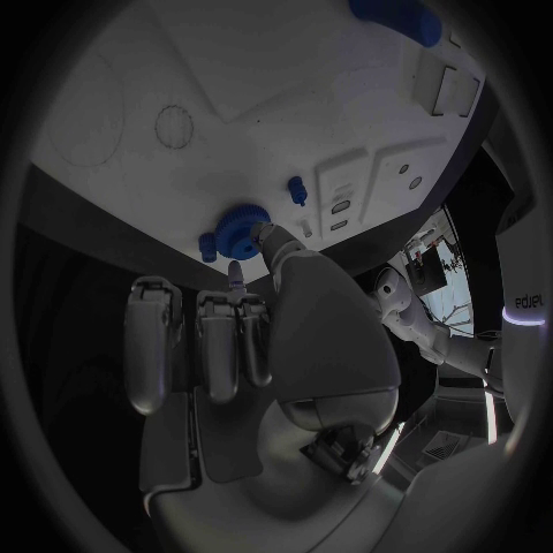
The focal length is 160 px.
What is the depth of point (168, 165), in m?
0.081
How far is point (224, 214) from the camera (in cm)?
14.0
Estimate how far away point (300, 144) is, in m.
0.099
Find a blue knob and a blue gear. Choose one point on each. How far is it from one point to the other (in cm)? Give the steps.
Blue knob: at (206, 242), depth ≈ 15.1 cm
Blue gear: at (233, 241), depth ≈ 14.9 cm
Gap in the image plane ≈ 2.9 cm
Depth gap = 15.1 - 14.9 = 0.2 cm
Distance = √(gap in the image plane² + depth gap²) = √(2.9² + 0.2²) = 2.9 cm
